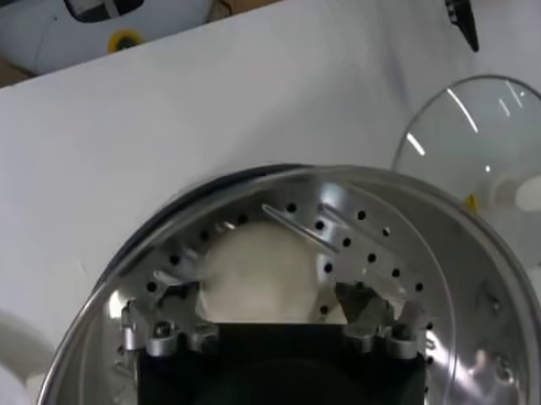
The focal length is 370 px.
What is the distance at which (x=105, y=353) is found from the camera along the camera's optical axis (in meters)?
0.232

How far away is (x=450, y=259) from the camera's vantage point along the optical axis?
27.1cm

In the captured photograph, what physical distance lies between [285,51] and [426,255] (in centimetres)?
26.2

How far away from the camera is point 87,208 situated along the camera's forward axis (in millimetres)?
354

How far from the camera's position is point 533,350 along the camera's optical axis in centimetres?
23.2

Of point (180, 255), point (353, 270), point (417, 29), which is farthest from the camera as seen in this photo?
point (417, 29)

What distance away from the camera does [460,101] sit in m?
0.475

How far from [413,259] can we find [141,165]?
267 mm

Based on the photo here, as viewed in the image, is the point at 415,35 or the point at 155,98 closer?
the point at 155,98

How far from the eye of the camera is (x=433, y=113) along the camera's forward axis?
18.32 inches

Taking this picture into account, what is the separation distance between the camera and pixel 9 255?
33.5cm

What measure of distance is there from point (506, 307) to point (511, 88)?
37.6 cm

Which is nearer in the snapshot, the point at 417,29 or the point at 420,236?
the point at 420,236

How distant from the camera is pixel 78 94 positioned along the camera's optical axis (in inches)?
13.59

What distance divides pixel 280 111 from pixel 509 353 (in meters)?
0.297

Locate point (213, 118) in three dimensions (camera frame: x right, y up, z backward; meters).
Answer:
(-0.061, 0.089, -0.386)

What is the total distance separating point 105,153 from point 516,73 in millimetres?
525

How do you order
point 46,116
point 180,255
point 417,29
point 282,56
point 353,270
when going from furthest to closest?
point 417,29
point 282,56
point 46,116
point 353,270
point 180,255

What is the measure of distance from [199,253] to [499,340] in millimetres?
213

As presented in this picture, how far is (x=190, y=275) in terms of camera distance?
24.1 cm

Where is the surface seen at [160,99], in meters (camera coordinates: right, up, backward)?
(-0.113, 0.105, -0.369)

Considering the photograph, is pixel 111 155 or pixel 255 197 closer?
pixel 255 197

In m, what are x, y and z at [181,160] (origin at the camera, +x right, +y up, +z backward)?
(-0.094, 0.044, -0.378)
